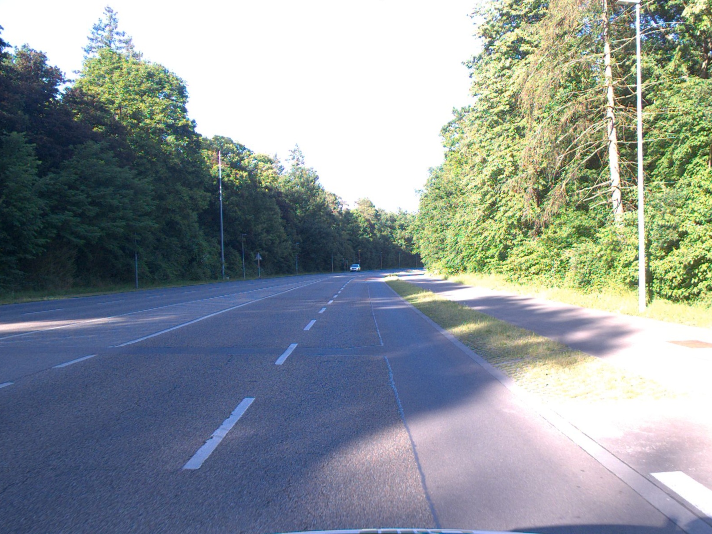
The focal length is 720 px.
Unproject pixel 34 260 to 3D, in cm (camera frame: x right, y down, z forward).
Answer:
(-1888, -33, 4280)

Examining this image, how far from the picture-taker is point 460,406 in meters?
8.05

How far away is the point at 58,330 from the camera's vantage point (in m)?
17.1

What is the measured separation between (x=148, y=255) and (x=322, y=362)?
50266mm

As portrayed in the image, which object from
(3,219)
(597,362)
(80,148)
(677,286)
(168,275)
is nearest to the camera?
(597,362)

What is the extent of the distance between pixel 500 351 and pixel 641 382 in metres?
4.00

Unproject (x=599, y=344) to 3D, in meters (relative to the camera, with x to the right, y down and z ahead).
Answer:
(4.66, 1.41, 13.62)

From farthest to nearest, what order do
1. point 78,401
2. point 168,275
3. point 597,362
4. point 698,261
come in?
point 168,275, point 698,261, point 597,362, point 78,401

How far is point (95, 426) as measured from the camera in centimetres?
689

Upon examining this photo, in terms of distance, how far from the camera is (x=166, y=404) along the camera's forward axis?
8099 millimetres

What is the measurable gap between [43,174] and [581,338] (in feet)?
129

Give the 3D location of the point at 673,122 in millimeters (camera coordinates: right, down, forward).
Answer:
(14197, -6160, 31721)

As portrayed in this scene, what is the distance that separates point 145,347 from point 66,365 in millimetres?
2548

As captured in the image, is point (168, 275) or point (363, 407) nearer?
point (363, 407)

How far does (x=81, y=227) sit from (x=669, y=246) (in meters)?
33.2

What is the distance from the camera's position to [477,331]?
1691 centimetres

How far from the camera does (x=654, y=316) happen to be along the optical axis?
62.4 feet

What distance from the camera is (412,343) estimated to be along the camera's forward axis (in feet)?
48.1

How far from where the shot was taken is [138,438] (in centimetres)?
649

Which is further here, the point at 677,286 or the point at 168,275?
the point at 168,275

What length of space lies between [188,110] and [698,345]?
56.0 metres

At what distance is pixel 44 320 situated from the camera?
20850mm

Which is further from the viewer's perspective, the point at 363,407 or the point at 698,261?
the point at 698,261
